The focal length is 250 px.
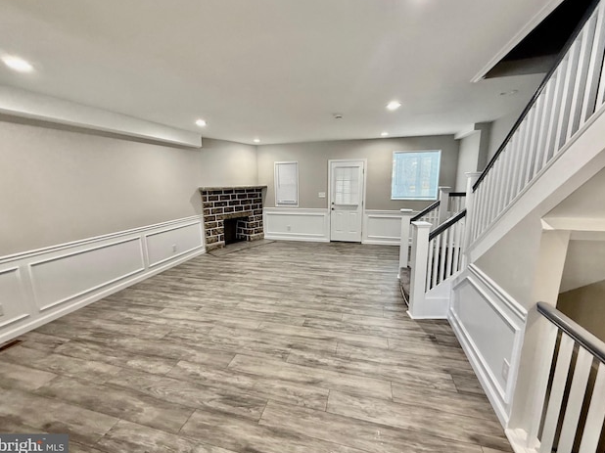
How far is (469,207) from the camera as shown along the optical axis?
7.84 feet

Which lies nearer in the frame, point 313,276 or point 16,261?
point 16,261

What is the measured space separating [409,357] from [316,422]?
1033mm

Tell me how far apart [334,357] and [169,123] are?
4080 millimetres

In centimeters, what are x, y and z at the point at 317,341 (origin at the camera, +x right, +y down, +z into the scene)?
(15, 113, 242)

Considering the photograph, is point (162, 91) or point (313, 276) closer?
point (162, 91)

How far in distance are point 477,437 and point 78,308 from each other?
4215 mm

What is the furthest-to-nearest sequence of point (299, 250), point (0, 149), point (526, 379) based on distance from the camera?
point (299, 250) → point (0, 149) → point (526, 379)

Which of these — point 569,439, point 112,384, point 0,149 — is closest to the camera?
point 569,439

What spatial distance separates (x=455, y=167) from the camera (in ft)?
17.2

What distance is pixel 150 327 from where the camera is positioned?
2.71 m

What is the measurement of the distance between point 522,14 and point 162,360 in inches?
139

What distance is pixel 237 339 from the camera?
247cm

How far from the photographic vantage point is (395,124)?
4.16 m

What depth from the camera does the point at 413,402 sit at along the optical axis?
5.71ft

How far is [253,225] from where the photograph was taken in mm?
6537

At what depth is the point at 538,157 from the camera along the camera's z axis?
4.62ft

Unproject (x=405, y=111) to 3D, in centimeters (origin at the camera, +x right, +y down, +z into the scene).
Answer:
(141, -157, 331)

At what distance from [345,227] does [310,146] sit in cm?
221

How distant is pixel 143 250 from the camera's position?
13.2ft

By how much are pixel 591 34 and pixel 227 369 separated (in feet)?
9.90

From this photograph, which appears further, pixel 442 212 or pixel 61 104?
pixel 442 212

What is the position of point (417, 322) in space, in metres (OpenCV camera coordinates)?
(1.28, 1.07, 2.74)
